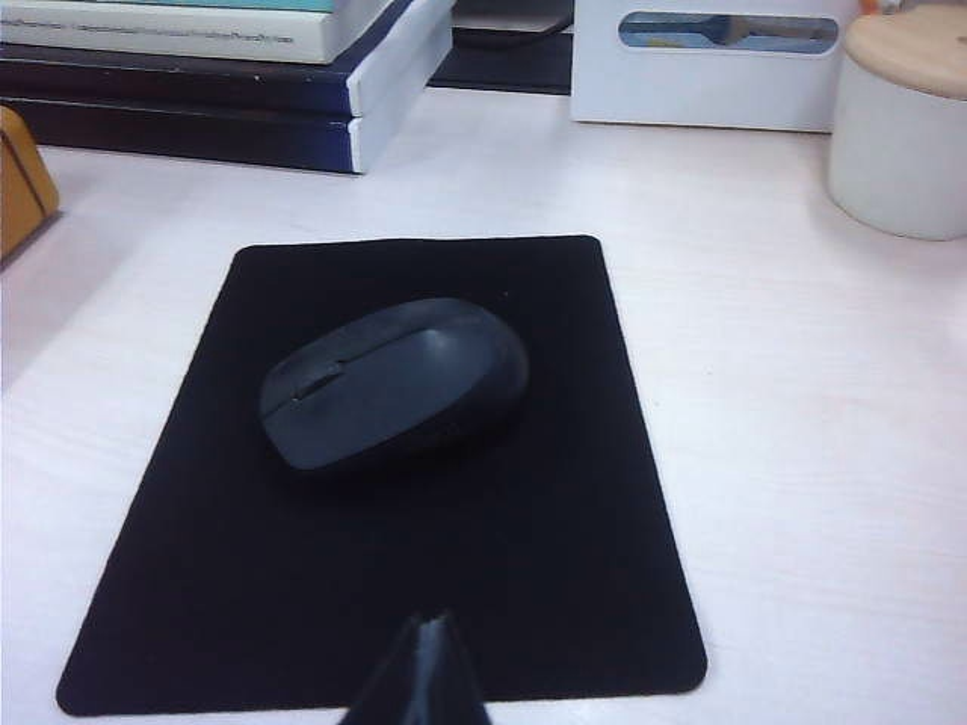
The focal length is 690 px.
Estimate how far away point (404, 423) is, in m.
0.231
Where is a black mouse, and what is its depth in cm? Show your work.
Position in the image: (420, 373)
Edges: (262, 422), (522, 344)
Size in pixels = √((522 - 262)² + (422 - 344)²) = 271 px
Real size ≈ 9.8 cm
Distance from the camera = focal length × real size / size in pixels = 690 × 9.8 / 271 = 25.0 cm
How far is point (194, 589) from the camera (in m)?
0.214
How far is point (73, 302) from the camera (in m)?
0.320
